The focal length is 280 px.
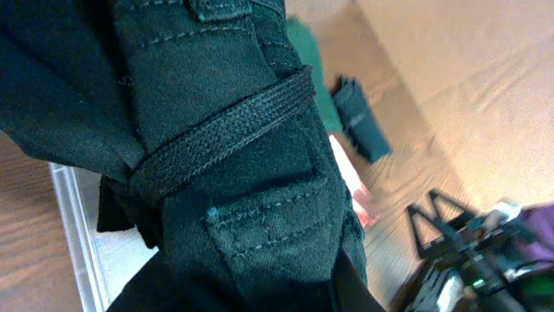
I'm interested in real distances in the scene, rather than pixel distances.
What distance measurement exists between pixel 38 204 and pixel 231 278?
1.158ft

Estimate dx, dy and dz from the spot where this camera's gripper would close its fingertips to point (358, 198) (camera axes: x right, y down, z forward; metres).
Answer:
(0.151, 0.046, 0.434)

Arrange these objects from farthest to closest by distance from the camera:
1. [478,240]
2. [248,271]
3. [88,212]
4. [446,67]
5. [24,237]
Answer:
[446,67] → [478,240] → [88,212] → [24,237] → [248,271]

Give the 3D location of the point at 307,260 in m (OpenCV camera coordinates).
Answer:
(0.007, 0.026, 0.070)

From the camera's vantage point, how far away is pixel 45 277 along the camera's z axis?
0.956 ft

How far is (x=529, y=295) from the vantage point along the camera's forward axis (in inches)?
14.35

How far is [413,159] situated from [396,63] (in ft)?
1.084

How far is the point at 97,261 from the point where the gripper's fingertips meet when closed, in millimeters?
319

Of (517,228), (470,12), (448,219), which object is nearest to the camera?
(517,228)

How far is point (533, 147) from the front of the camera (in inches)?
29.53

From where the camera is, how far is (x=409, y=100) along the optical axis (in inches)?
35.14

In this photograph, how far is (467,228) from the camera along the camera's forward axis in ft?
1.406

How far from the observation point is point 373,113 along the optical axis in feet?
2.457

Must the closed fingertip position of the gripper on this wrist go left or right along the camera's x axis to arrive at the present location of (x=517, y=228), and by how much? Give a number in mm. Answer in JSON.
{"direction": "right", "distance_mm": 324}

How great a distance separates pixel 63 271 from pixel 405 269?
0.611 m

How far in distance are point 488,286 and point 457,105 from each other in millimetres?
602

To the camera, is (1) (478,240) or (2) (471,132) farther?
(2) (471,132)

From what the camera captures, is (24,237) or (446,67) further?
(446,67)

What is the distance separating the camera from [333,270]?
0.073 meters

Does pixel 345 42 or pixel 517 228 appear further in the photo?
pixel 345 42

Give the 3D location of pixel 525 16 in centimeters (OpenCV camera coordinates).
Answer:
(59.1, -33.7, 66.9)

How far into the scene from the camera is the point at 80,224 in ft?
1.058

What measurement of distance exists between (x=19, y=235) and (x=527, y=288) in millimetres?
611

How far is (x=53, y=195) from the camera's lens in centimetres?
31.8

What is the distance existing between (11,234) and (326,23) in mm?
776

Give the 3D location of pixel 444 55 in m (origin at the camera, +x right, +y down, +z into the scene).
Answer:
(0.482, -0.294, 0.810)

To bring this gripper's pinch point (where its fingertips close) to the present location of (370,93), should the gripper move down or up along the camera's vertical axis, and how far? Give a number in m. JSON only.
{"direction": "up", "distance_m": 0.208}
